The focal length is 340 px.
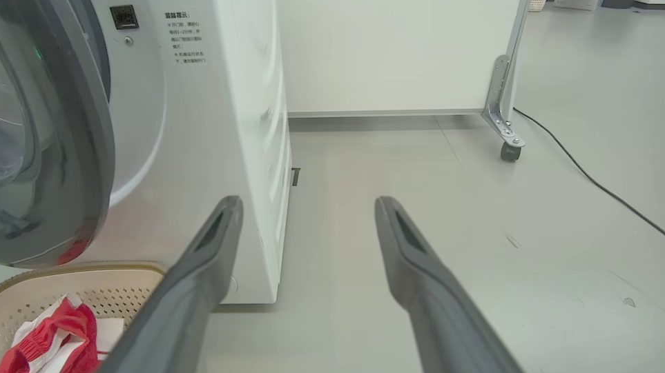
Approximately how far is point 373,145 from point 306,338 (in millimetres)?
607

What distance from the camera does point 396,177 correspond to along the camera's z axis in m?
0.874

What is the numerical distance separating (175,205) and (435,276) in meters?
0.389

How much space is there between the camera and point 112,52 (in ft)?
0.984

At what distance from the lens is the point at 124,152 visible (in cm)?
36.9

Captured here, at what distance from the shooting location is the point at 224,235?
0.085m

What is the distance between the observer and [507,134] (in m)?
0.933

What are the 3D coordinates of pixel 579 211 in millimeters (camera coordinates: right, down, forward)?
(528, 53, 782)

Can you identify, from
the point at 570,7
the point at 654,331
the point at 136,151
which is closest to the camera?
the point at 136,151

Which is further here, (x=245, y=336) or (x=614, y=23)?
(x=614, y=23)

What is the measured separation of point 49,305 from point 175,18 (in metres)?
0.466

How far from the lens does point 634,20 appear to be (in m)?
2.171

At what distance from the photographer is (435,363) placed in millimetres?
68

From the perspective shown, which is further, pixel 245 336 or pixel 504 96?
pixel 504 96

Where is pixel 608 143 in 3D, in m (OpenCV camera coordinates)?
(0.758, -0.119, 0.999)

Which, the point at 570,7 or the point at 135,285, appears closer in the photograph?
the point at 135,285

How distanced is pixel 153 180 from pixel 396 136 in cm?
78.5

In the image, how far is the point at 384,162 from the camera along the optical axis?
36.66 inches

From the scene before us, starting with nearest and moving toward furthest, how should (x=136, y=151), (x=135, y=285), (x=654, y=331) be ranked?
1. (x=136, y=151)
2. (x=135, y=285)
3. (x=654, y=331)

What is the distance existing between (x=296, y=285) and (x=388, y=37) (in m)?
0.651

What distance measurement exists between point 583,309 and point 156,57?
0.713 m

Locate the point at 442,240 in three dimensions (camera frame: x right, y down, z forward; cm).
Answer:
(21.6, 10.7, 70.7)

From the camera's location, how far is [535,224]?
2.459 feet
